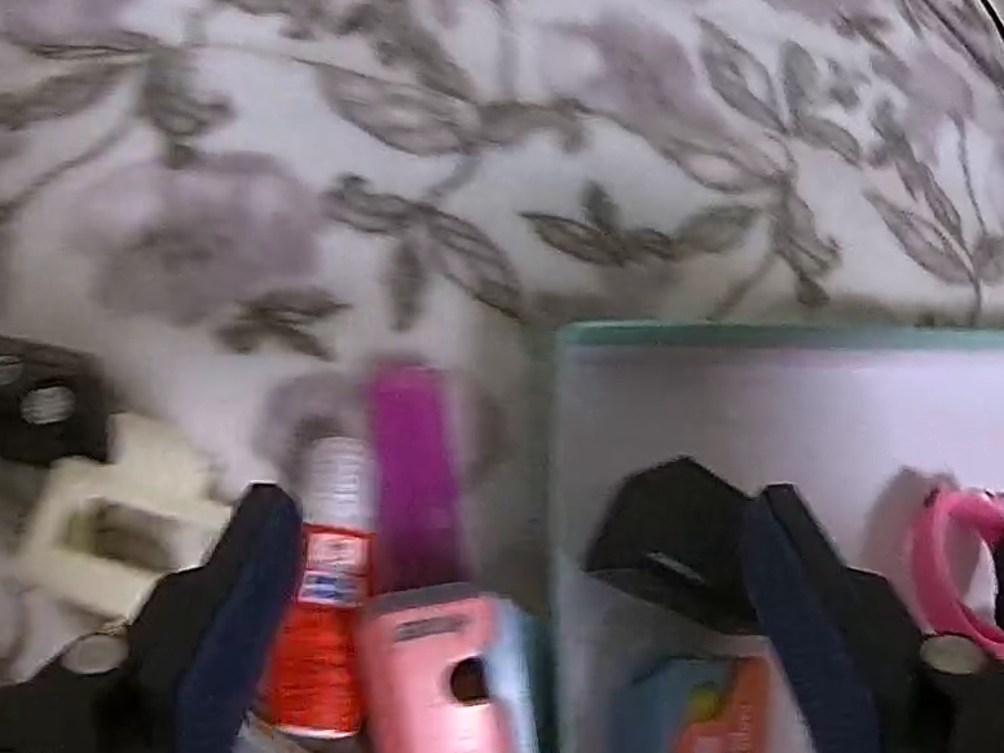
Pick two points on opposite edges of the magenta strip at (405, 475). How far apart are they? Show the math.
True span ≈ 2.3 cm
Opposite edges: (374, 479), (459, 470)
Apparent span = √((459 - 374)² + (479 - 470)²) = 85 px
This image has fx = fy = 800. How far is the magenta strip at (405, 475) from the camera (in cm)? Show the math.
Depth = focal length · true span / apparent span = 800 · 2.3 / 85 = 21.6 cm
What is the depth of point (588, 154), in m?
0.25
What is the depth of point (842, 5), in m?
0.33
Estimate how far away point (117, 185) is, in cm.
21.8
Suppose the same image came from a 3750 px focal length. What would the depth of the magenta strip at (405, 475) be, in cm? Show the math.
Depth = focal length · true span / apparent span = 3750 · 2.3 / 85 = 101.5 cm
